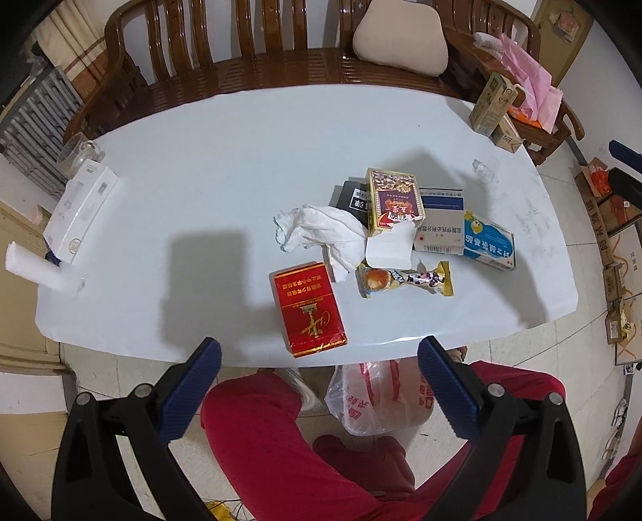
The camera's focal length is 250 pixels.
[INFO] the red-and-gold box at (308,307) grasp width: 0.056 meters.
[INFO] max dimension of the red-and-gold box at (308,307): 0.088 meters.
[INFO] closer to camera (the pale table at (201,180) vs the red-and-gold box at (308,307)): The red-and-gold box.
